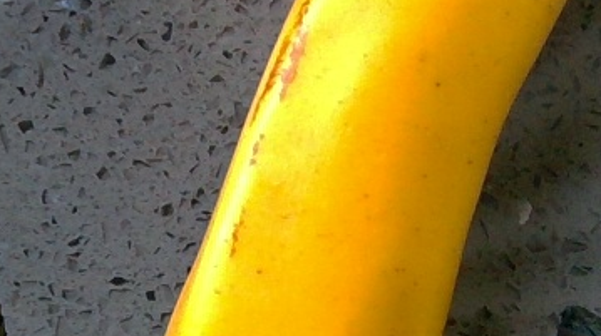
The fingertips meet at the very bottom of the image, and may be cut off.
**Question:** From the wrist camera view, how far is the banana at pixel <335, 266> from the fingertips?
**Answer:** 2.9 cm

